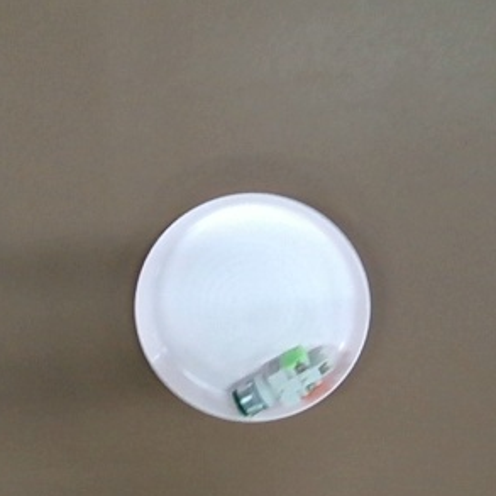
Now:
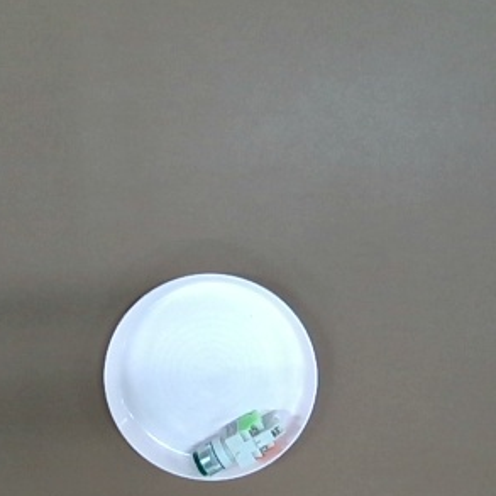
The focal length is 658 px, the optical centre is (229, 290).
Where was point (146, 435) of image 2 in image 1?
[181, 373]
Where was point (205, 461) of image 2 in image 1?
[246, 400]
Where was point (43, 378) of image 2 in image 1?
[69, 311]
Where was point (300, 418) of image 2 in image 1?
[349, 355]
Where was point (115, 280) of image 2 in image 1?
[146, 203]
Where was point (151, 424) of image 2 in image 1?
[186, 359]
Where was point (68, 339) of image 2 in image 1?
[96, 269]
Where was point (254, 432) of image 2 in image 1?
[300, 369]
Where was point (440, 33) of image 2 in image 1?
out of view
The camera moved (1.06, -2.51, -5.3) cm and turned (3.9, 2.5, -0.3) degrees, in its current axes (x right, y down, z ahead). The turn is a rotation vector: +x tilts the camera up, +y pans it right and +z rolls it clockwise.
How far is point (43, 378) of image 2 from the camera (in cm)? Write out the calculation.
In image 1: (69, 311)
Lens distortion: small
Corrected for the turn = (69, 311) rotated by (-3.9, -2.5, 0.3) degrees = (37, 356)
Disparity in y = 356 - 378 = -22 px
Pixels from centre = 356 - 290 = 66 px
Depth = (focal length * move down - pixels from centre * move ahead) / disparity = (658 * (-2.51) - 66 * (-5.3)) / (-22) = (-1651.58 - (-349.8)) / (-22) = -1301.78 / (-22) = 59.2 cm
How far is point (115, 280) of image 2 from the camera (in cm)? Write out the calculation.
In image 1: (146, 203)
Lens distortion: small
Corrected for the turn = (146, 203) rotated by (-3.9, -2.5, 0.3) degrees = (118, 247)
Disparity in y = 247 - 280 = -33 px
Pixels from centre = 247 - 290 = -43 px
Depth = (focal length * move down - pixels from centre * move ahead) / disparity = (658 * (-2.51) - (-43) * (-5.3)) / (-33) = (-1651.58 - 227.9) / (-33) = -1879.48 / (-33) = 57.0 cm
